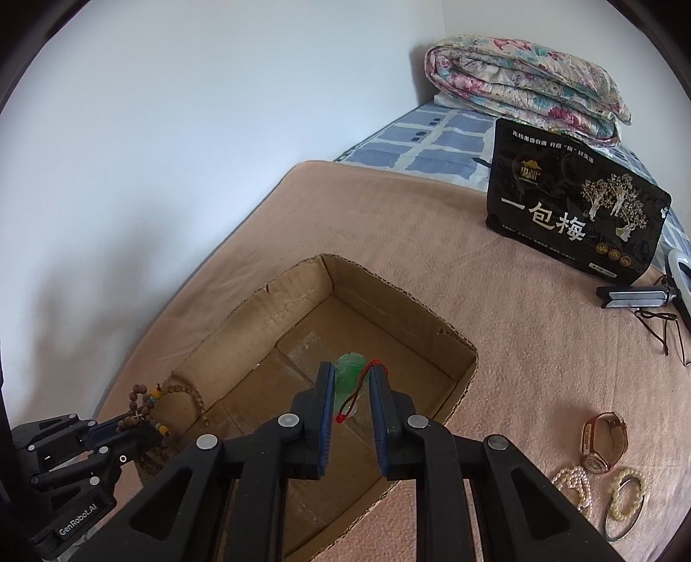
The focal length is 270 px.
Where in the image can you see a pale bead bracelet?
(626, 496)

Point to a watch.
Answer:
[602, 440]

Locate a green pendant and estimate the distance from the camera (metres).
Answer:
[347, 382], 0.126 metres

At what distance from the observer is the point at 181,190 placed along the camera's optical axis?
0.991 ft

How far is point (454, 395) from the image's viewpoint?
0.525 feet

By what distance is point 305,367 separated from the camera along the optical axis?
232mm

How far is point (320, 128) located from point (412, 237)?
346mm

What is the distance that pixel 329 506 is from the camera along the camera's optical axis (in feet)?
0.53

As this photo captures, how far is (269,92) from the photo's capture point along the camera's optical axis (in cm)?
33.6

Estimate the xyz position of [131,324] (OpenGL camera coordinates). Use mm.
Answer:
(-319, -36, -297)

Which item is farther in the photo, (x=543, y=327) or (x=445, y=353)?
(x=543, y=327)

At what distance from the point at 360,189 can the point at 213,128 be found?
251 millimetres

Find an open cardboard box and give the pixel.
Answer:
[391, 283]

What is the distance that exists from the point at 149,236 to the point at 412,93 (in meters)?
0.90

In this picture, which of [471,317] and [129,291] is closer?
[471,317]

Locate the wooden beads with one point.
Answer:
[144, 404]

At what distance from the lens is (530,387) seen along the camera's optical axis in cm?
18.7

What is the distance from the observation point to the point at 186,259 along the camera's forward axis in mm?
350

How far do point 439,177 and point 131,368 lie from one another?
22.36 inches

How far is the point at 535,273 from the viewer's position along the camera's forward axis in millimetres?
255

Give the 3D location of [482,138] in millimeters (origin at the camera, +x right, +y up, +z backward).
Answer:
(337, 403, -513)

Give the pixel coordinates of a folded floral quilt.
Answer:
(523, 82)

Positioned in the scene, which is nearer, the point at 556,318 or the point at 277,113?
the point at 556,318
